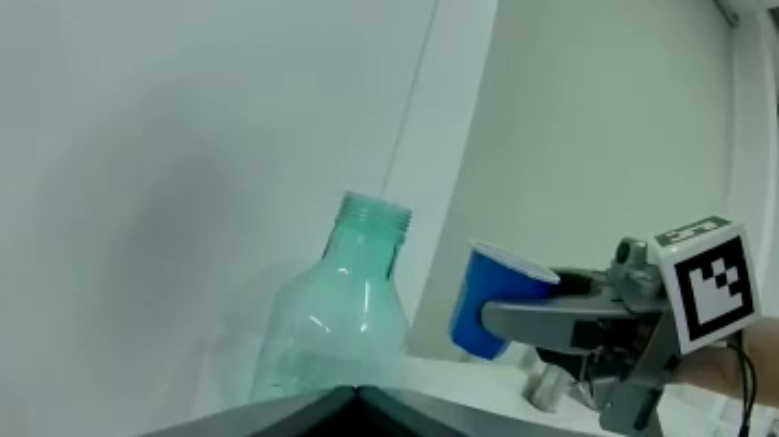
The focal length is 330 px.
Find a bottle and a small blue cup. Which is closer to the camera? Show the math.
Bottle: pixel (340, 324), depth ≈ 25.2 cm
Small blue cup: pixel (495, 274), depth ≈ 21.8 cm
Depths: 21.8 < 25.2
Closer: small blue cup
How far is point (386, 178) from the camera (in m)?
0.407
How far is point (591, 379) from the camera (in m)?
0.195
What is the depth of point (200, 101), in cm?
35.3
